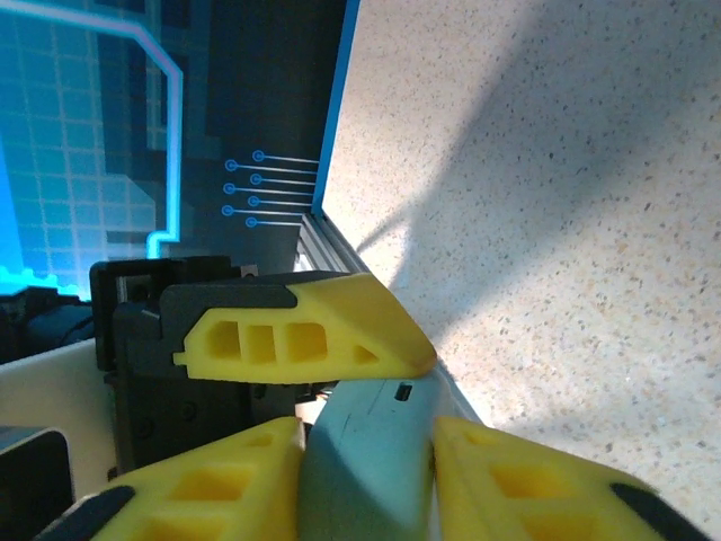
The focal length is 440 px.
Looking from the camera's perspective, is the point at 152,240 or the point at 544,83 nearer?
the point at 544,83

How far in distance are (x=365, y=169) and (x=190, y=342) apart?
433 mm

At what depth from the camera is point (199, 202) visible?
0.67m

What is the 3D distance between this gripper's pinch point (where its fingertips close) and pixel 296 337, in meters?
0.03

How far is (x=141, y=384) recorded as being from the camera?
13.7 centimetres

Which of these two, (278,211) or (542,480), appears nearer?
(542,480)

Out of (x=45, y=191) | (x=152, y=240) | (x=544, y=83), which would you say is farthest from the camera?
(x=152, y=240)

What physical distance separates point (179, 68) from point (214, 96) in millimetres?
54

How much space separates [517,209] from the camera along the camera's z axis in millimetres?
305

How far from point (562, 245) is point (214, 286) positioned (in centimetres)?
22.5

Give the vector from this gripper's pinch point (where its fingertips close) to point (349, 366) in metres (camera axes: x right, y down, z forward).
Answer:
(-0.004, -0.013, 0.013)

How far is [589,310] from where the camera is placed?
9.99 inches

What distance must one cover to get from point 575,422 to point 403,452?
22.0 cm

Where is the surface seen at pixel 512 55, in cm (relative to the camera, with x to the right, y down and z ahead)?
(10.6, -15.5, 30.9)

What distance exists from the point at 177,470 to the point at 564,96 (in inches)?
11.38

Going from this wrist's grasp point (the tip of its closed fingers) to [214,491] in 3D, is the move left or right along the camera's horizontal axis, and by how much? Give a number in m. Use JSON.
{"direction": "left", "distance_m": 0.026}

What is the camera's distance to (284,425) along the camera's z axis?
3.31 inches

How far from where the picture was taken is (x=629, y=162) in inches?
9.13

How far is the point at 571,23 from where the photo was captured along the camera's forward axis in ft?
0.86

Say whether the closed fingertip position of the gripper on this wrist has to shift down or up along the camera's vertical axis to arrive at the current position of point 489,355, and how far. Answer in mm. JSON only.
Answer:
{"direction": "down", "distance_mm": 26}

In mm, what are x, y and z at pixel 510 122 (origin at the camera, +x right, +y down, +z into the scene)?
(105, -108, 310)

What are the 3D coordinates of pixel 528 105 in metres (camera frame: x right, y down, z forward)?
(0.112, -0.114, 0.295)

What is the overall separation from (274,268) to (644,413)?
0.63 m

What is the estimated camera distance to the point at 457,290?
1.199ft

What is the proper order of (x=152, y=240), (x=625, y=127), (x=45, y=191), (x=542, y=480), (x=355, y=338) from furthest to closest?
(x=152, y=240) > (x=45, y=191) > (x=625, y=127) > (x=355, y=338) > (x=542, y=480)

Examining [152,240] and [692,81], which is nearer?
[692,81]

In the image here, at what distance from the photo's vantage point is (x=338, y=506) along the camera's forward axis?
0.264 feet
